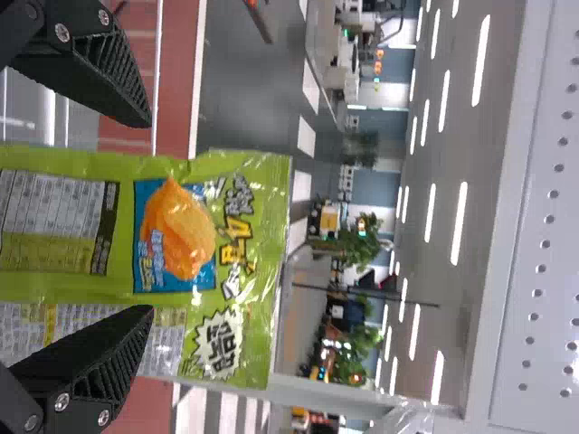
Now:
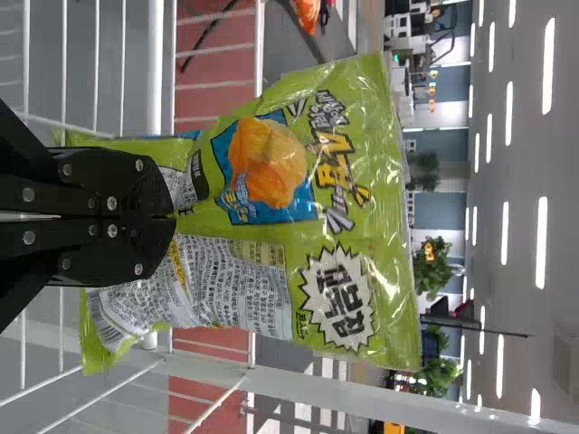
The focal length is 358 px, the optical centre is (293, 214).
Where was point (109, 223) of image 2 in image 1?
moved
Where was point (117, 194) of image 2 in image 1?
moved
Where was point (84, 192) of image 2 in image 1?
moved
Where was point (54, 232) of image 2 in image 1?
out of view
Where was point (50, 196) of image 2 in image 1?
out of view
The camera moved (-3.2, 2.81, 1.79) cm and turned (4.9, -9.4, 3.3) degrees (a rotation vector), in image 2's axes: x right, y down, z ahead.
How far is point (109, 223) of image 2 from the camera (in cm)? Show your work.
Same point in image 1: it moved, so can't triangulate
Depth by eye ≈ 13.0 cm
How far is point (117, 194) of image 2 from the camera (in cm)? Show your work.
Same point in image 1: it moved, so can't triangulate
Depth by eye ≈ 13.4 cm
